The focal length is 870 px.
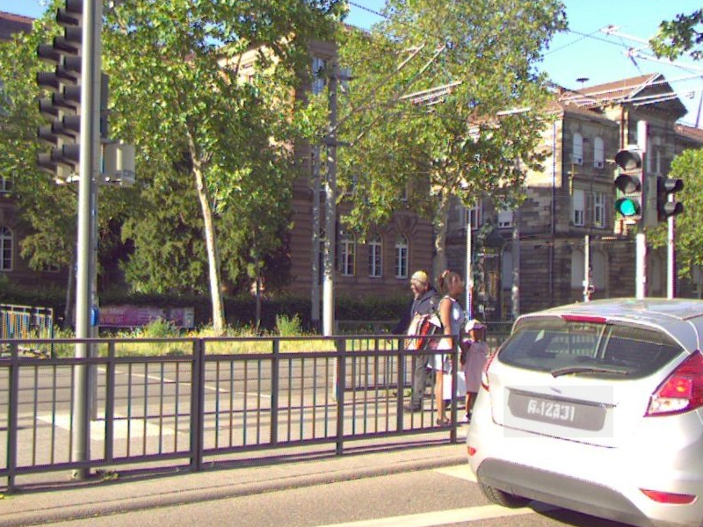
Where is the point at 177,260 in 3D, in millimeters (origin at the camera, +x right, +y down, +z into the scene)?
(-9043, -157, 43873)

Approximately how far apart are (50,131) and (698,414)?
5.98m

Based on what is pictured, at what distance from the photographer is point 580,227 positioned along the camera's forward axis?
68.7 metres

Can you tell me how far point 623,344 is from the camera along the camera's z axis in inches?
193

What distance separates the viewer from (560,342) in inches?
199

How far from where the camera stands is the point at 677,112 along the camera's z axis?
75.3 m

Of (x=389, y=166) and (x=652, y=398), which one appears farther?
(x=389, y=166)

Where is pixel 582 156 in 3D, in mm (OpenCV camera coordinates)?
(17439, -7815, 69032)

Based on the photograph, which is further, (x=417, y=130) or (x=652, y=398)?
(x=417, y=130)

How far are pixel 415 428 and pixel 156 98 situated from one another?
41.1ft

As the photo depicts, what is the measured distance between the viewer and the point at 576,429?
477cm

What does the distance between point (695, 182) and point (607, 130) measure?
960cm

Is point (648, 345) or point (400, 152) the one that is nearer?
point (648, 345)

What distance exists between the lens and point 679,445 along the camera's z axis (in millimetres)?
4734

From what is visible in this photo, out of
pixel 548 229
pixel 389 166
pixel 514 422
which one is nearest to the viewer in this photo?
pixel 514 422

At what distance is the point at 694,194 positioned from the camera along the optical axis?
2485 inches

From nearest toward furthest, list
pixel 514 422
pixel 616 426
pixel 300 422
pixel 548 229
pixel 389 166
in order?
pixel 616 426
pixel 514 422
pixel 300 422
pixel 389 166
pixel 548 229

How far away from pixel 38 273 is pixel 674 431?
52.5m

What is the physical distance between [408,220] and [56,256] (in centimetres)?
2152

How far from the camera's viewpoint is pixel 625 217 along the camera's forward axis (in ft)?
35.0

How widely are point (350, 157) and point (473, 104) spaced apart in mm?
6248

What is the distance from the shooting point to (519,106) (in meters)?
37.2

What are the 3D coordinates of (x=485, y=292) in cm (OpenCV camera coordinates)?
(640, 138, 4319)
